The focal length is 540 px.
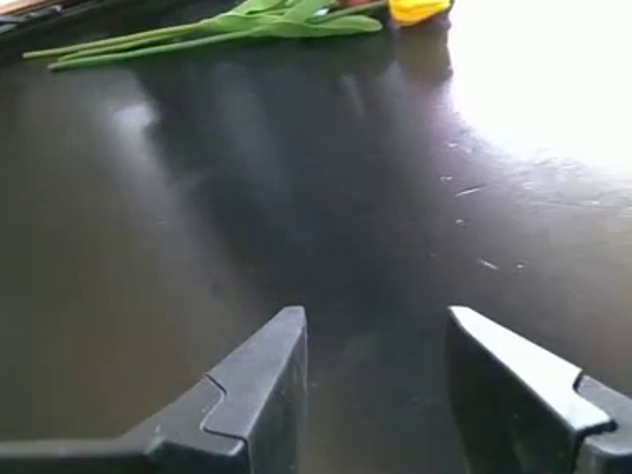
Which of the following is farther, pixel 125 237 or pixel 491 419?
pixel 125 237

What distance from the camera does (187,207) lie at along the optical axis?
29.2 centimetres

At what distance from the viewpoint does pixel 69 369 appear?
22.6 cm

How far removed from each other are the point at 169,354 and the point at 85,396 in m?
0.035

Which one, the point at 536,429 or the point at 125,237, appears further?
the point at 125,237

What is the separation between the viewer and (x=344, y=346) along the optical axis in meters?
0.211

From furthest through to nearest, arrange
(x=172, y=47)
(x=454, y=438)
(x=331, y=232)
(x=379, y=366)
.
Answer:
(x=172, y=47), (x=331, y=232), (x=379, y=366), (x=454, y=438)

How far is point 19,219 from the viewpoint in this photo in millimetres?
311

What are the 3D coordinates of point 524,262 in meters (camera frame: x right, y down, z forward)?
(0.088, 0.011, 0.224)

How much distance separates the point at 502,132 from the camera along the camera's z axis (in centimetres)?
29.2

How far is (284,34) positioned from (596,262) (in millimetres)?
304

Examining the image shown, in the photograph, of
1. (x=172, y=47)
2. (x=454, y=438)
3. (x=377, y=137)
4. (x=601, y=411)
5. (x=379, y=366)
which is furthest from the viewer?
(x=172, y=47)

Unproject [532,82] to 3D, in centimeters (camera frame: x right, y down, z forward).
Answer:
(13.2, -9.4, 32.4)

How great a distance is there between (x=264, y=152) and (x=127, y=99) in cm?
14.5

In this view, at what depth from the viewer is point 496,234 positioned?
238 millimetres

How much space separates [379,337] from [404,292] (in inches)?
0.96

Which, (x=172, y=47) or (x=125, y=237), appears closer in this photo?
(x=125, y=237)

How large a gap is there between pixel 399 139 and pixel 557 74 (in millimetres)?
114

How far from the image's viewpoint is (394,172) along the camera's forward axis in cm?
28.3

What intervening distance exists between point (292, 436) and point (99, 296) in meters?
0.197

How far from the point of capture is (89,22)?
513mm

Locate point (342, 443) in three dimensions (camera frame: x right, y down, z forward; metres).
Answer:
(0.009, 0.069, 0.182)

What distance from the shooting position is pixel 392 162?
0.953ft
